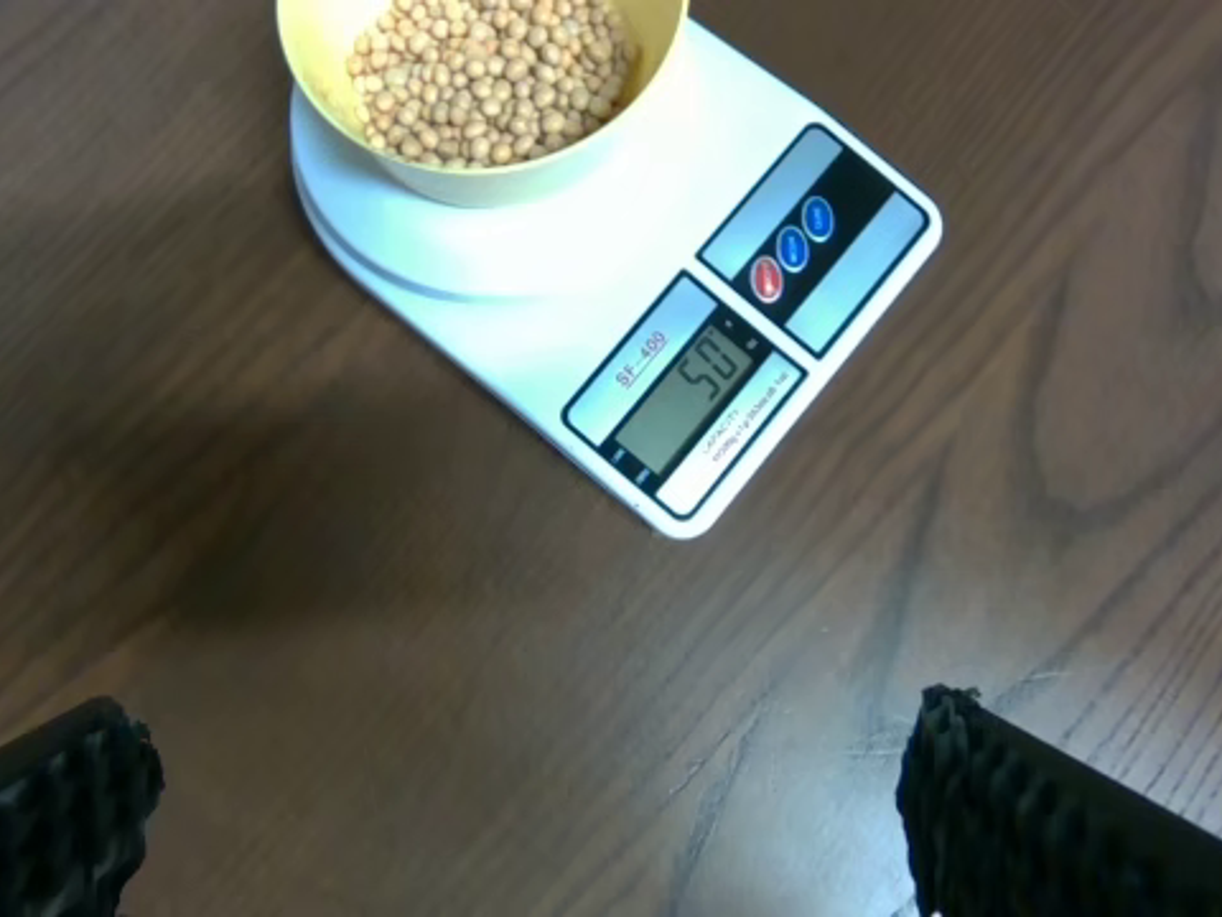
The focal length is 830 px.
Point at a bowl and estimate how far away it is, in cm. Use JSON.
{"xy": [523, 177], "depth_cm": 23.6}
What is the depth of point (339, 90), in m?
0.263
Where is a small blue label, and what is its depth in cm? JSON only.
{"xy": [818, 212], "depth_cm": 28.6}
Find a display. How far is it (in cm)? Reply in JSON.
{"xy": [711, 368], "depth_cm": 27.8}
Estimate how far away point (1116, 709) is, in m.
0.266
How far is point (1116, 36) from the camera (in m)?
0.314
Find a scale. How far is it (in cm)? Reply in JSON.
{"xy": [655, 304], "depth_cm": 27.9}
